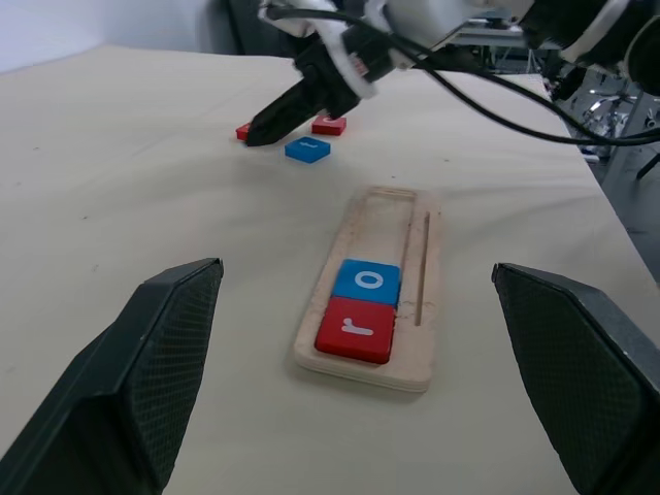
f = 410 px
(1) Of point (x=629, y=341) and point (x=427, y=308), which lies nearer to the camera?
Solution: point (x=629, y=341)
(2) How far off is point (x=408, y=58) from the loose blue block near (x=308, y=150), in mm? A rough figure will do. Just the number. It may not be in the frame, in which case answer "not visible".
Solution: 125
